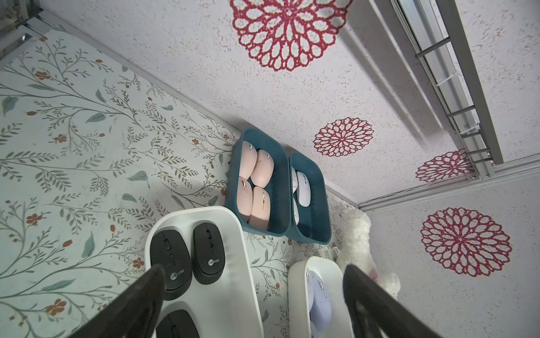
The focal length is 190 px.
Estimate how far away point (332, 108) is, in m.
0.502
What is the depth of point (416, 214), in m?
0.772
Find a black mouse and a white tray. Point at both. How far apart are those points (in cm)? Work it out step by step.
Black mouse: at (209, 251), depth ≈ 33.5 cm
White tray: at (222, 305), depth ≈ 34.1 cm
Difference across the image ≈ 9.7 cm
Depth difference = 34.1 − 33.5 = 0.6 cm
Total distance = √(difference across the image² + depth difference²) = √(9.7² + 0.6²) = 9.7 cm
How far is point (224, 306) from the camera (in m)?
0.342
